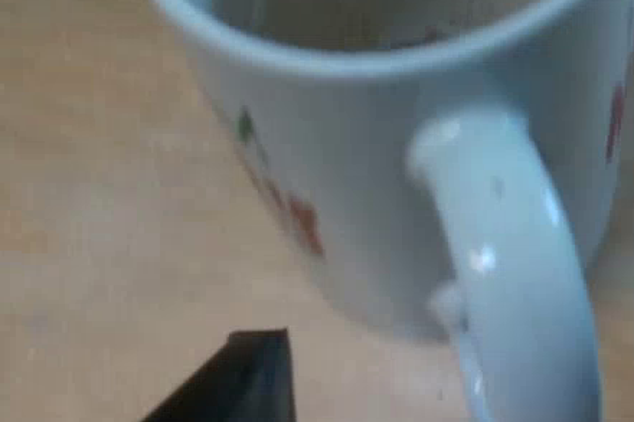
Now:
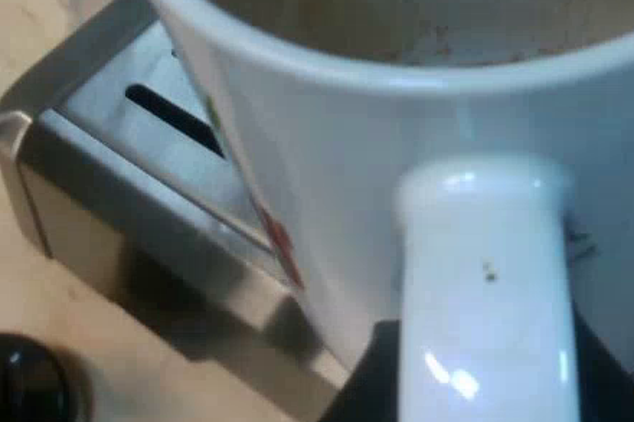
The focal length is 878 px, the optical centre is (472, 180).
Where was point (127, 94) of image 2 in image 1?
out of view
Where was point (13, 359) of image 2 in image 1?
out of view
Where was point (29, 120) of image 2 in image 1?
out of view
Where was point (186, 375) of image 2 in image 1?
out of view
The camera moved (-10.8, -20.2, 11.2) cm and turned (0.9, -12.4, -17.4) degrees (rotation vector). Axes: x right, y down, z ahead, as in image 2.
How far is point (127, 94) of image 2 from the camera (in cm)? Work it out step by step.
In image 1: out of view, so can't triangulate
Estimated depth ≈ 21.7 cm
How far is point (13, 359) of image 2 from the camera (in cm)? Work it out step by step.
In image 1: out of view, so can't triangulate
Estimated depth ≈ 22.7 cm
